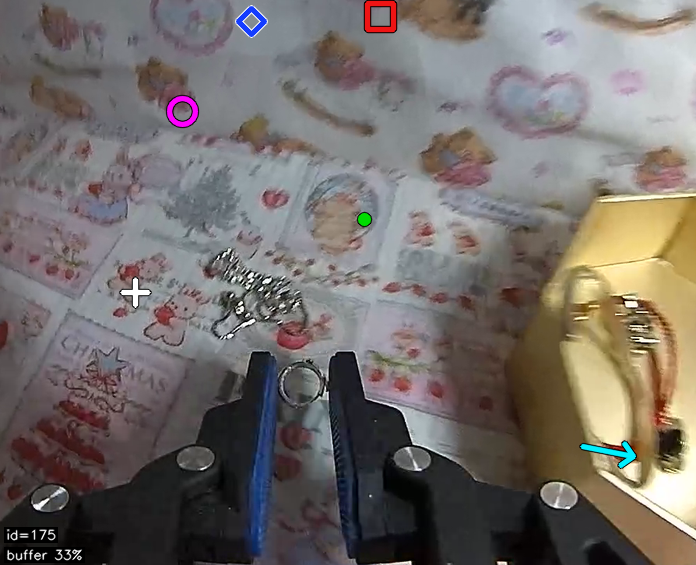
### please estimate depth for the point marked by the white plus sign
6.3 inches

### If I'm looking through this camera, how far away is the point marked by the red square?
5.5 inches

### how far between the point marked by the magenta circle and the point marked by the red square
4.0 inches

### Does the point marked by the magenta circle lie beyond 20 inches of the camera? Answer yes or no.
No

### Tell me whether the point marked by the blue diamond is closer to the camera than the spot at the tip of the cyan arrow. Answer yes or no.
No

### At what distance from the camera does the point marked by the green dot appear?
7.2 inches

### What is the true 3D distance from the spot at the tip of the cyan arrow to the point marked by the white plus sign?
7.1 inches

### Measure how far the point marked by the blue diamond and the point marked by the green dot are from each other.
3.4 inches

